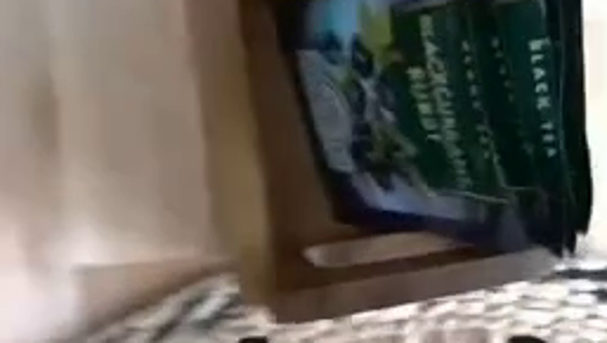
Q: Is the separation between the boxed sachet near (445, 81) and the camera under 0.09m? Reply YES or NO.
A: NO
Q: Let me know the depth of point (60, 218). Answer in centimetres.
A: Close to 21.5cm.
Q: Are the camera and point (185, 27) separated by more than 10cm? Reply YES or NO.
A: YES
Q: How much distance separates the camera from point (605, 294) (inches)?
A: The camera is 9.9in from point (605, 294).
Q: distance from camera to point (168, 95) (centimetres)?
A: I'd estimate 21.6cm.
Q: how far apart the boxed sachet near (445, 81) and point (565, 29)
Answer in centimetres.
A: I get 2.5cm.
